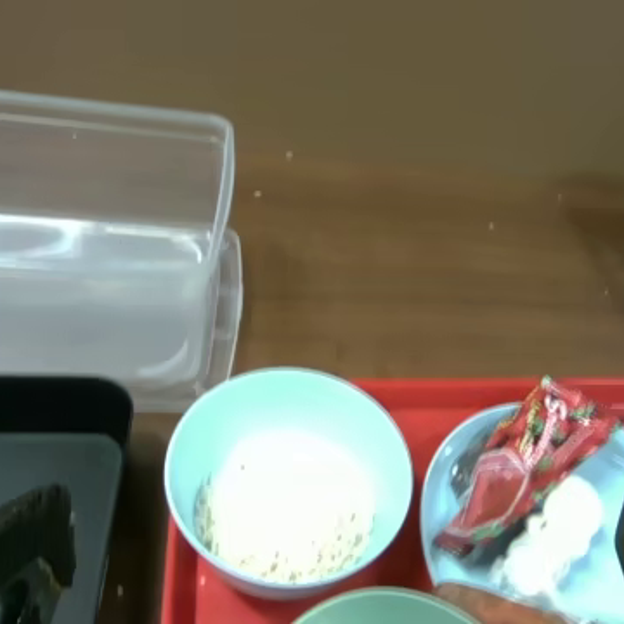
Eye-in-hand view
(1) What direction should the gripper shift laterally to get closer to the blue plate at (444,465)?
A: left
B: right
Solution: B
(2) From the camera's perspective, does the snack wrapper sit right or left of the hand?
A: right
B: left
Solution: A
